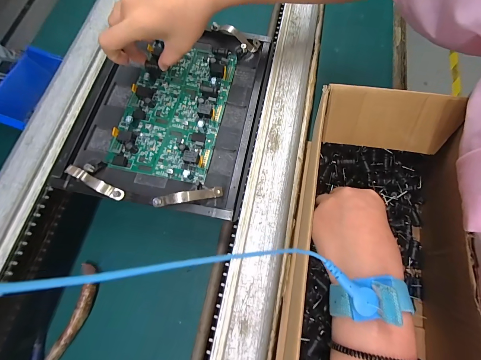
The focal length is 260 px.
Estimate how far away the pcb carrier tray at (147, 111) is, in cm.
32.6
